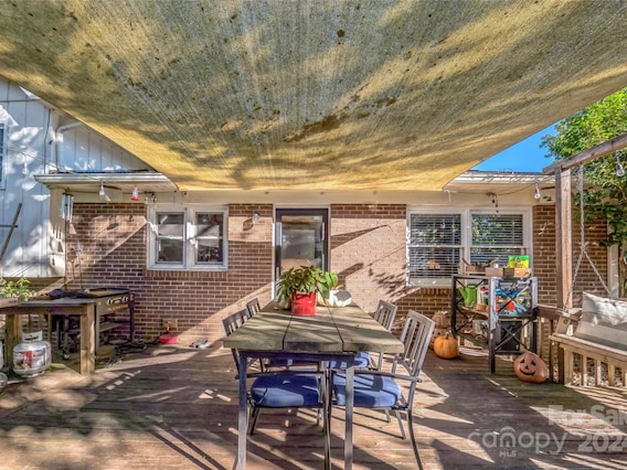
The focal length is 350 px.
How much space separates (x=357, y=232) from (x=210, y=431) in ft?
11.9

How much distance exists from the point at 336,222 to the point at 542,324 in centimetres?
309

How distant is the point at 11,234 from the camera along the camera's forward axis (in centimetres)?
570

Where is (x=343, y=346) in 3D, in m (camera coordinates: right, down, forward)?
(0.18, 0.68, 2.15)

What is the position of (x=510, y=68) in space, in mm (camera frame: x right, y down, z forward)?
(1056, -891, 1917)

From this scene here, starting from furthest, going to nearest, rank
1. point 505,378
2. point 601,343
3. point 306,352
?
point 505,378 → point 601,343 → point 306,352

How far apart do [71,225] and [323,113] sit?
212 inches

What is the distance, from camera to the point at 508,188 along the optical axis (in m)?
5.31

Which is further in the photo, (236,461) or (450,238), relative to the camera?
(450,238)

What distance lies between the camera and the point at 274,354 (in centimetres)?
229

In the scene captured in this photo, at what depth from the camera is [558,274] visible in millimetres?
4083

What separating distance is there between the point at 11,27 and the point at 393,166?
2.99 meters

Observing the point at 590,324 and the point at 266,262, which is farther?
the point at 266,262

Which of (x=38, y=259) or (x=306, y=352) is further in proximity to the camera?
(x=38, y=259)

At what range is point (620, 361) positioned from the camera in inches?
127

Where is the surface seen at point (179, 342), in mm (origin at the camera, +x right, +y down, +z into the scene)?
(-2133, 1709, 5610)

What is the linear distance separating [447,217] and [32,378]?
19.7 ft

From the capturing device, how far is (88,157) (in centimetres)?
633

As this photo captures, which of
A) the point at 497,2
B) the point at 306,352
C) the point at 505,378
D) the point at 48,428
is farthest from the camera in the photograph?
the point at 505,378

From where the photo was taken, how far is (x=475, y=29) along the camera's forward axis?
1589 mm

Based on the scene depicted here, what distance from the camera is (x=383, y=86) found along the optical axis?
2052mm

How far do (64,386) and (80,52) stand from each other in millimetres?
3651

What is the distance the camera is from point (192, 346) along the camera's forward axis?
17.6 feet
